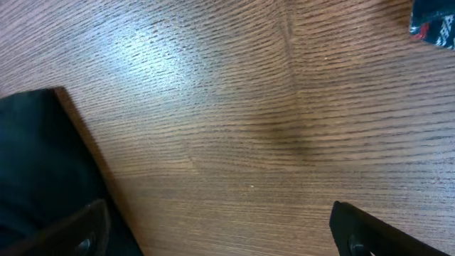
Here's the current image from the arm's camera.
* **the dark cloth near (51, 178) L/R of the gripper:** left
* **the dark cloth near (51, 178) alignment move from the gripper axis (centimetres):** left 15.4, then down 5.4
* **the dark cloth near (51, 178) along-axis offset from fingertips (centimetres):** 9.2
